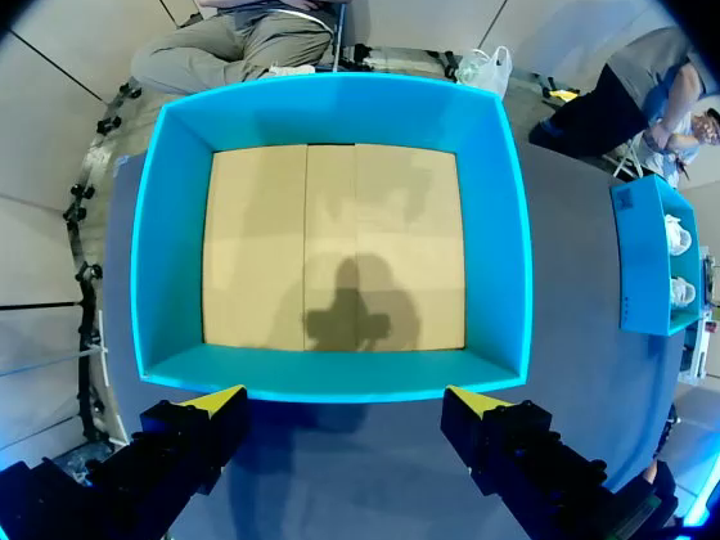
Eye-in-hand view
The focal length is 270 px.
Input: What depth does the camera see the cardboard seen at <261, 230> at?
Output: 34cm
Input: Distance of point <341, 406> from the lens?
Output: 33cm
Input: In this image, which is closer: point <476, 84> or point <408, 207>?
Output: point <408, 207>
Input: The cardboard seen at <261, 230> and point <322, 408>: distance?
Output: 25cm
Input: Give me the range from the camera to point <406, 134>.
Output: 32cm
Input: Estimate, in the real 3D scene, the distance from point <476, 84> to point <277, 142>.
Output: 144cm
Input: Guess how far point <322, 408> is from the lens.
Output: 33cm
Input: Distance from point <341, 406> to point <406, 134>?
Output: 37cm
